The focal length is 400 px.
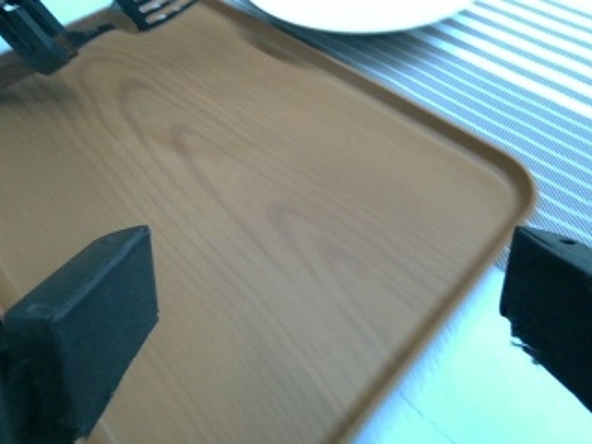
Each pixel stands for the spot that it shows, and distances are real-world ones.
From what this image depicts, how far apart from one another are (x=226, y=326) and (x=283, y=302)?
0.031m

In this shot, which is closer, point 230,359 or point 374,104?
point 230,359

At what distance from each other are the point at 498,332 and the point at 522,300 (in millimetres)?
127

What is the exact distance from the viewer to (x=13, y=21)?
24.6 centimetres

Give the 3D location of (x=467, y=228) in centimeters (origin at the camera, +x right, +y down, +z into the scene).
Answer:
(9.6, 0.4, 22.7)

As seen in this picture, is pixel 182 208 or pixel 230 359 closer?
pixel 230 359

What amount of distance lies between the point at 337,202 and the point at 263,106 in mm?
100

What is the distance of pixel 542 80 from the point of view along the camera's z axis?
0.306m

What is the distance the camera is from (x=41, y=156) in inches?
10.53

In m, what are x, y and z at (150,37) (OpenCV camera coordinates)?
(-0.126, -0.159, 0.344)

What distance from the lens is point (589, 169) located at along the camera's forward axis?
0.833ft

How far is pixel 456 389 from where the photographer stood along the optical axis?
0.600 feet

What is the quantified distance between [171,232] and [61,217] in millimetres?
70

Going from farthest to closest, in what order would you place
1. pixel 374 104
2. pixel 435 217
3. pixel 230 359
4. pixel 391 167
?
pixel 374 104 > pixel 391 167 > pixel 435 217 > pixel 230 359

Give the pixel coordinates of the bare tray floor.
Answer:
(271, 213)

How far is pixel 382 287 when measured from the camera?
0.208 meters

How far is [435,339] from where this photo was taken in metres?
0.196

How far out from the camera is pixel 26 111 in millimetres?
293
